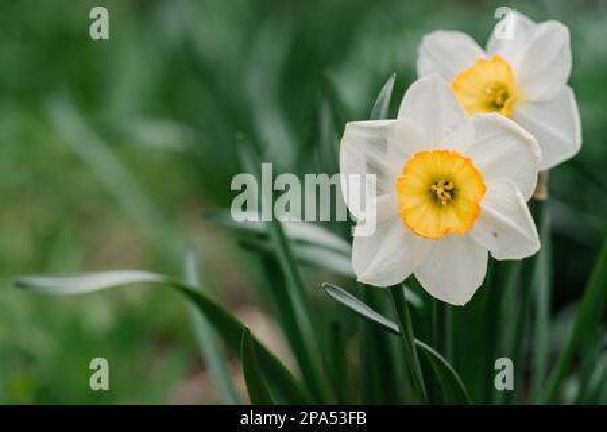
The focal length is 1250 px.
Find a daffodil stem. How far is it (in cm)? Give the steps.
Pixel: (408, 339)
Edge pixels: (395, 285), (422, 401)
Apparent span = sqrt((422 - 395)^2 + (401 - 285)^2) = 119 px
Physical span: about 4.1 cm
Depth = focal length * physical span / apparent span = 1250 * 4.1 / 119 = 43.1 cm
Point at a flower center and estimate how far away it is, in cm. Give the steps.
Pixel: (440, 193)
Edge pixels: (424, 236), (455, 151)
Apparent span = sqrt((455 - 424)^2 + (236 - 151)^2) = 90 px
Physical span: about 3.0 cm
Depth = focal length * physical span / apparent span = 1250 * 3.0 / 90 = 41.7 cm
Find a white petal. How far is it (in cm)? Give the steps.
Pixel: (367, 162)
Edge pixels: (359, 218), (374, 122)
Apparent span = sqrt((374 - 359)^2 + (218 - 122)^2) = 97 px
Physical span: about 3.3 cm
Depth = focal length * physical span / apparent span = 1250 * 3.3 / 97 = 42.5 cm
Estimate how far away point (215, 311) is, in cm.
48.2
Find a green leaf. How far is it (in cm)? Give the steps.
Pixel: (192, 294)
Edge pixels: (19, 278), (308, 397)
Apparent span = sqrt((308 - 19)^2 + (397 - 278)^2) = 313 px
Physical span: about 12.1 cm
Depth = focal length * physical span / apparent span = 1250 * 12.1 / 313 = 48.3 cm
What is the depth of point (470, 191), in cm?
41.3
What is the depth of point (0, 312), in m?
0.70
